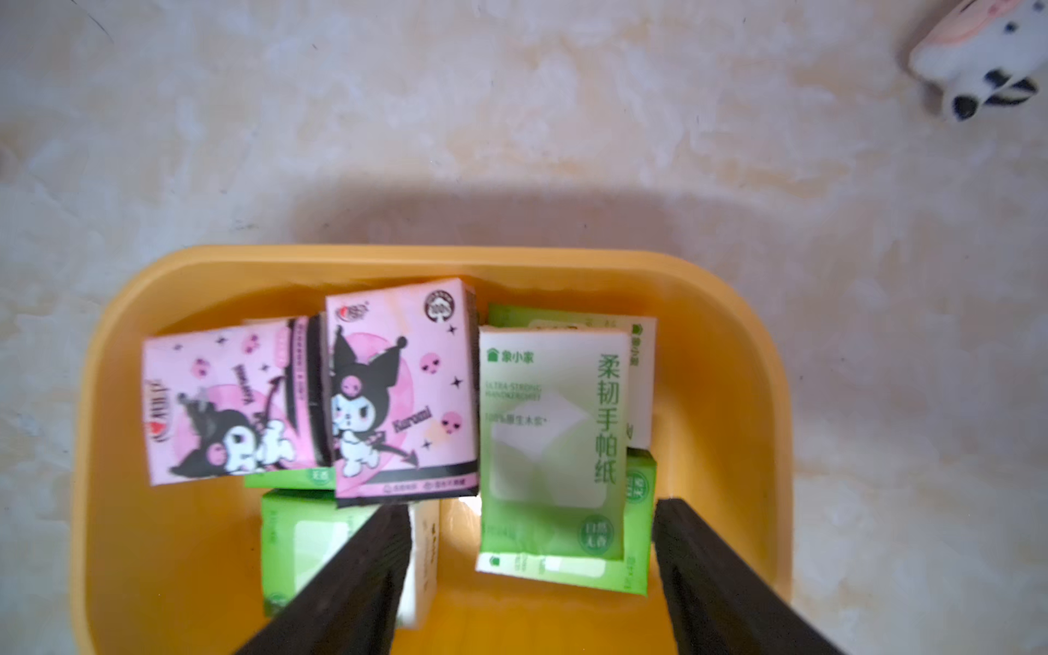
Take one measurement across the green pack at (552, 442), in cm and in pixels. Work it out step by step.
Physical size ≈ 4.8 cm
Endpoints: (481, 442), (626, 444)
Size in the image = √((626 - 481)² + (444 - 442)²) = 145 px
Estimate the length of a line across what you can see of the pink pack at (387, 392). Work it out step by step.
Physical size ≈ 5.6 cm
Endpoints: (326, 394), (475, 391)
Size in the image = √((475 - 326)² + (394 - 391)²) = 149 px
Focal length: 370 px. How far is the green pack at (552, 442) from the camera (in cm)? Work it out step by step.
Distance = focal length · physical size / size in the image = 370 · 4.8 / 145 = 12.2 cm
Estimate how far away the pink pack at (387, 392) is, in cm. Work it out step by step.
Distance = focal length · physical size / size in the image = 370 · 5.6 / 149 = 13.9 cm
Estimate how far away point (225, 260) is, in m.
0.13
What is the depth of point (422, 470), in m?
0.13
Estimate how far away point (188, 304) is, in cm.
14.7
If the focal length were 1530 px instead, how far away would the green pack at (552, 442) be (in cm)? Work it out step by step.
Distance = focal length · physical size / size in the image = 1530 · 4.8 / 145 = 50.6 cm
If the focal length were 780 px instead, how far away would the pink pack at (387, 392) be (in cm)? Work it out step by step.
Distance = focal length · physical size / size in the image = 780 · 5.6 / 149 = 29.3 cm
